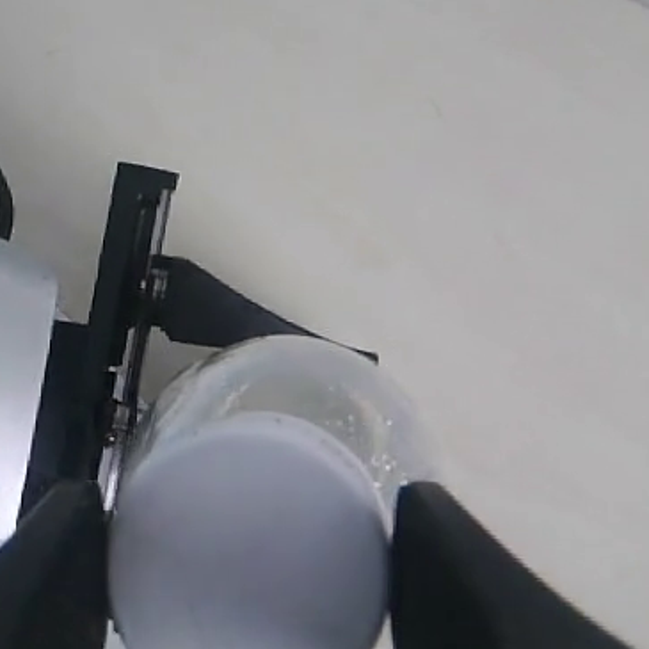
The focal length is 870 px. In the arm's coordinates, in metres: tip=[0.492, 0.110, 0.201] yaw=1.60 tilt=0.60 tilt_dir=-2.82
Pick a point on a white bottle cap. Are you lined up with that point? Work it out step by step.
White bottle cap: at (248, 559)
Going straight down, the gripper lands at: (344, 518)
Error right in the image: about 0.003 m
Error up in the image: about 0.000 m
Image right, in the arm's axes = (cos(yaw), sin(yaw)) = (cos(1.60), sin(1.60)) = (-0.029, 1.000)
Image up, in the arm's axes = (-sin(yaw), cos(yaw)) = (-1.000, -0.029)
Move = error right * image right + error up * image up = 0.003 * (-0.029, 1.000) + 0.000 * (-1.000, -0.029) = (0.000, 0.003) m
Target = tip + move = (0.492, 0.110) + (0.000, 0.003) = (0.492, 0.113) m
Distance to move = sqrt(0.000^2 + 0.003^2) = 0.003 m
Lined up (within 0.02 m)? 0.003 < 0.02, so yes
